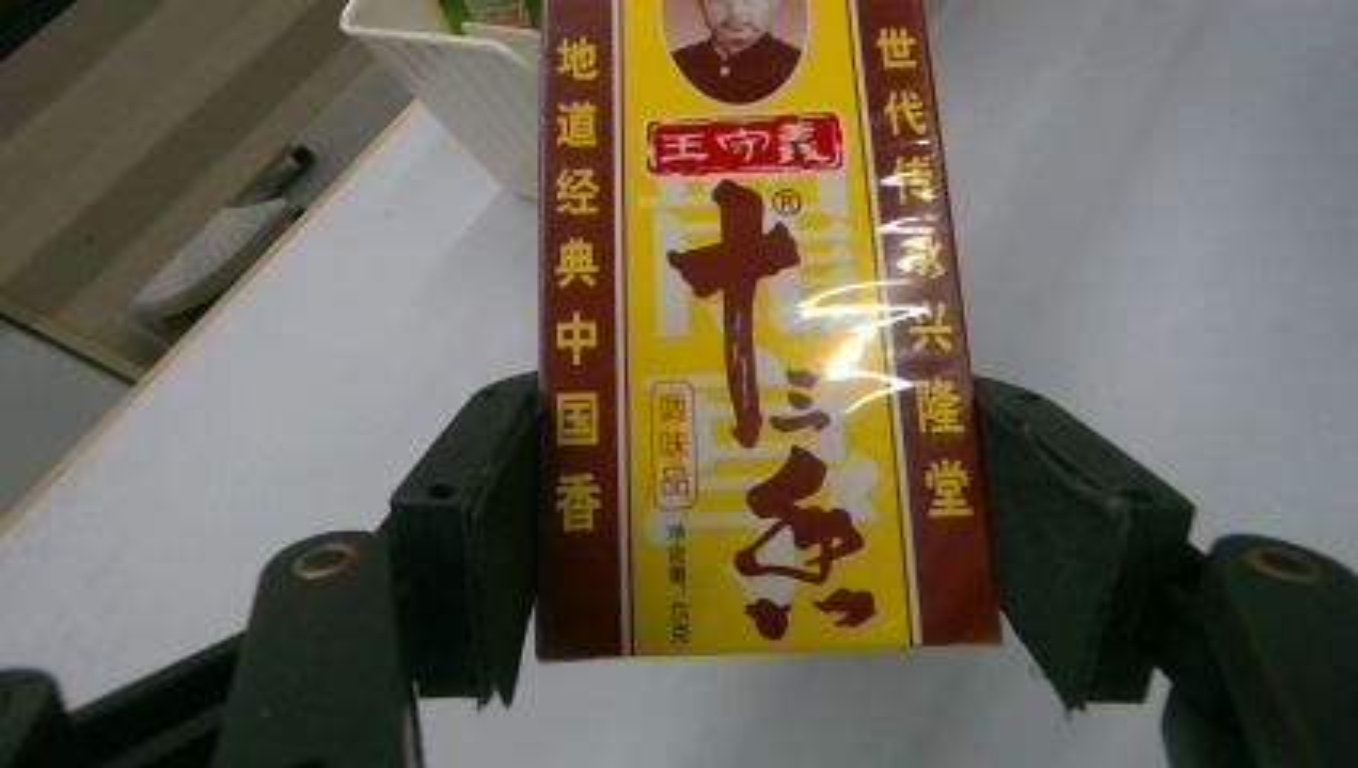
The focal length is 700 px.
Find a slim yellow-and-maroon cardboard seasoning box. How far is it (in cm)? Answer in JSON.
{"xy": [767, 500], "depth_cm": 8.0}
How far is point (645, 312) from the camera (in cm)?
8.5
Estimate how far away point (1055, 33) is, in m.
0.234
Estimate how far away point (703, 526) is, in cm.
8.0
